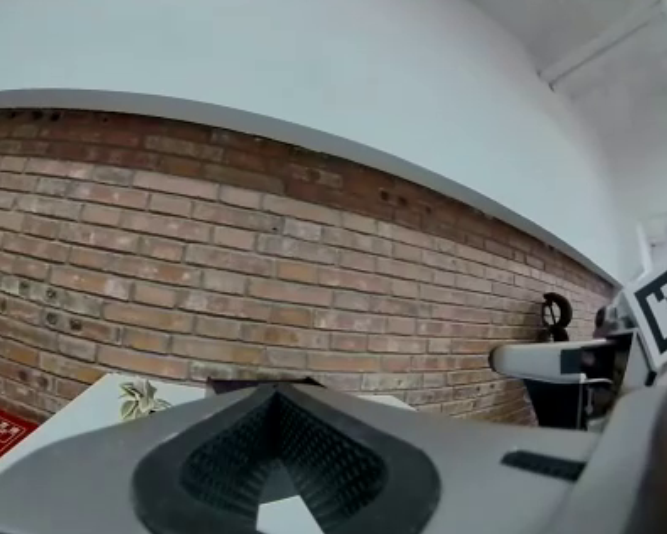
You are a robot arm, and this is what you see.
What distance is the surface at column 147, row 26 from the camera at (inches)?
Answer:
The depth is 15.9 inches.
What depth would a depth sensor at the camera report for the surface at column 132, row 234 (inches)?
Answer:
About 19.7 inches from the camera.
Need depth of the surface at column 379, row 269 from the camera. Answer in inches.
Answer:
Depth: 31.3 inches.
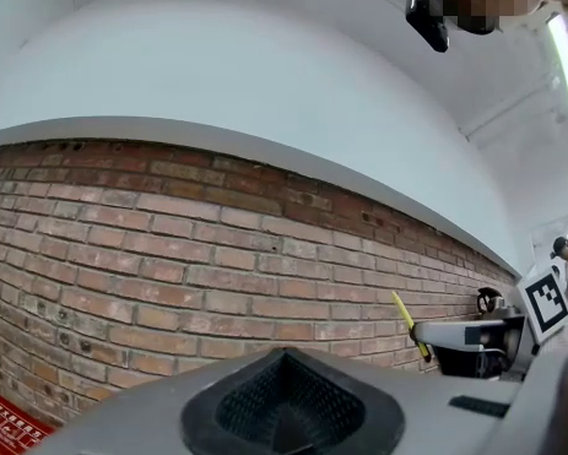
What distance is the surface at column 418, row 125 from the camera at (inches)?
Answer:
The depth is 32.9 inches.
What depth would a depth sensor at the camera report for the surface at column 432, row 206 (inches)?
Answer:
About 25.4 inches from the camera.
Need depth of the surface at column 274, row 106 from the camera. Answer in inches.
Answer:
Depth: 20.2 inches.
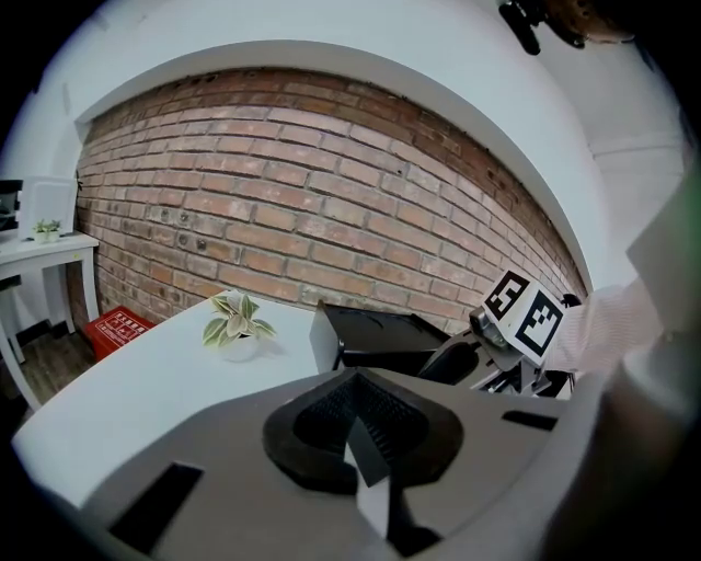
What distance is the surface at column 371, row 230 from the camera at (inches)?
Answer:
The depth is 16.6 inches.
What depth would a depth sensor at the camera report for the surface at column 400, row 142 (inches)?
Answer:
About 15.0 inches from the camera.
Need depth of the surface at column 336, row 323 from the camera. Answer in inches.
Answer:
Depth: 9.7 inches.
